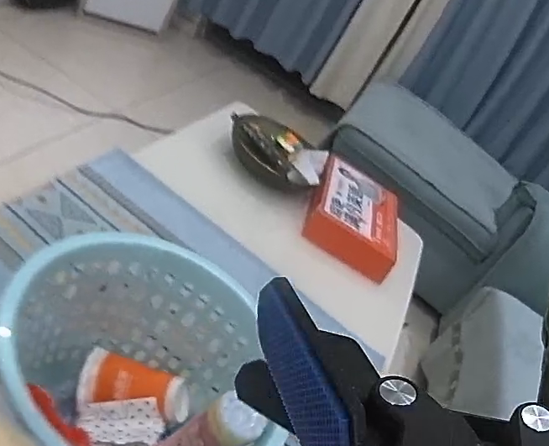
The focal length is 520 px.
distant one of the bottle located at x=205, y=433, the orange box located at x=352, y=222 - the orange box
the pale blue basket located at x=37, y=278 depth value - 39.9cm
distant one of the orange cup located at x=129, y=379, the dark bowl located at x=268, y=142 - the dark bowl
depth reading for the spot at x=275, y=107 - 259.6cm
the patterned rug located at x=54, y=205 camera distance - 79.9cm
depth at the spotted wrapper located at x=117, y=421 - 48.4cm
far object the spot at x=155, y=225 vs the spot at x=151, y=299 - the spot at x=155, y=225
